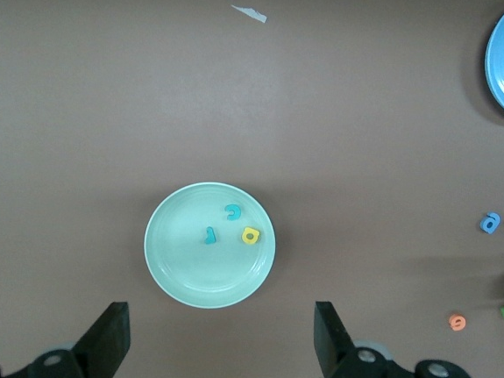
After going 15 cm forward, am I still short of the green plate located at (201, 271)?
yes
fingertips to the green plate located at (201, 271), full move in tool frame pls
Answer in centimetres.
left by 5.7, down by 11.0, forward by 36.3
